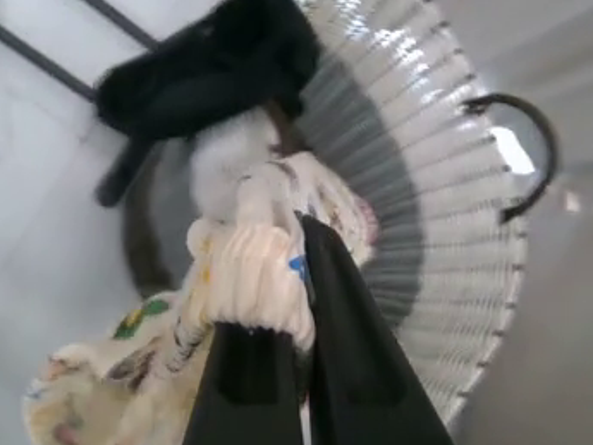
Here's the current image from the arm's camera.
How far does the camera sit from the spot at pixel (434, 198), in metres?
0.76 metres
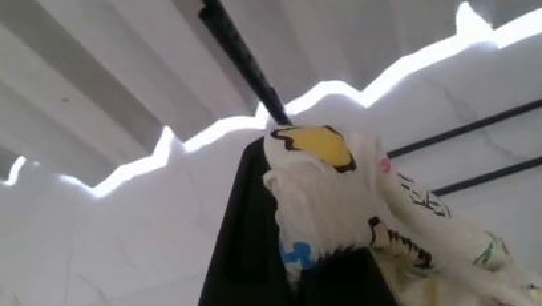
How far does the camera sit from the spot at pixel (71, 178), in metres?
1.55 metres
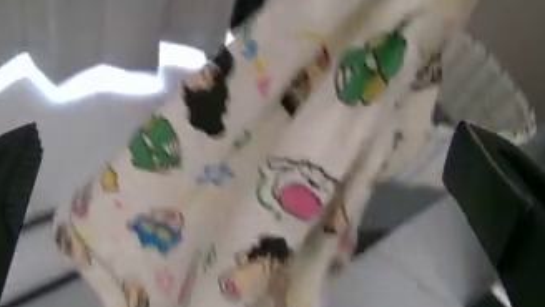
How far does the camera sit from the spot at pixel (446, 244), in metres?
1.36 metres
